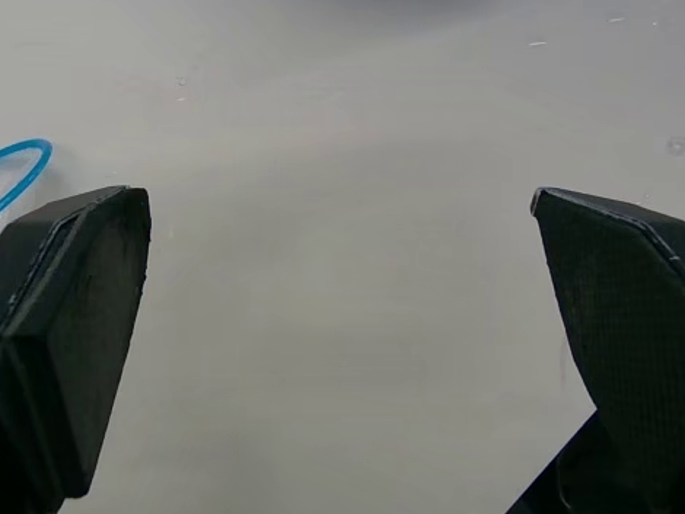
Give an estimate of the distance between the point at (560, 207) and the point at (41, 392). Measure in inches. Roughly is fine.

3 inches

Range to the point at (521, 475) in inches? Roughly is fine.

5 inches

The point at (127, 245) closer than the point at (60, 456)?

nope

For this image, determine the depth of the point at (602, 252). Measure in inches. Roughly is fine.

3 inches

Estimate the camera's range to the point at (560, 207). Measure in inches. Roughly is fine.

4 inches

